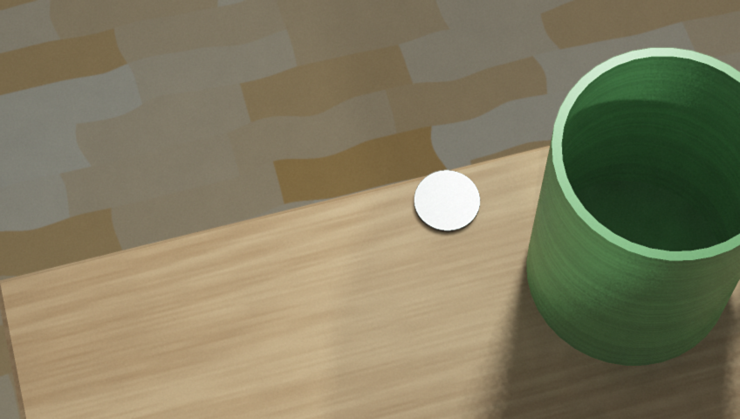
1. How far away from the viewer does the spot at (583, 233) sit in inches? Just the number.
20.5
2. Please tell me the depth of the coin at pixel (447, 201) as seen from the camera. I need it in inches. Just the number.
24.4
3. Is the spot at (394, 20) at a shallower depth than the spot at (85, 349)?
No.
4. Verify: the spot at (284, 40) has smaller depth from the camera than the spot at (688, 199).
No.
